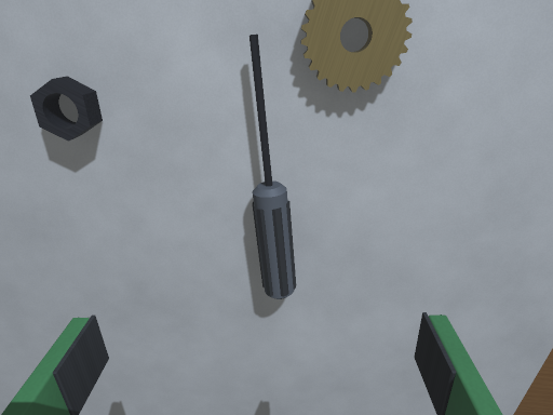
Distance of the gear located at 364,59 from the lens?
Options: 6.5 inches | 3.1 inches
6.5 inches
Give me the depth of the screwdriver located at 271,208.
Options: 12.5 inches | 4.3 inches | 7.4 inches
7.4 inches
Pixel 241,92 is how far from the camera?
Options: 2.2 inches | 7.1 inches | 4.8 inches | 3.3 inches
7.1 inches
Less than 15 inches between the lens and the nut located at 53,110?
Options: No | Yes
Yes
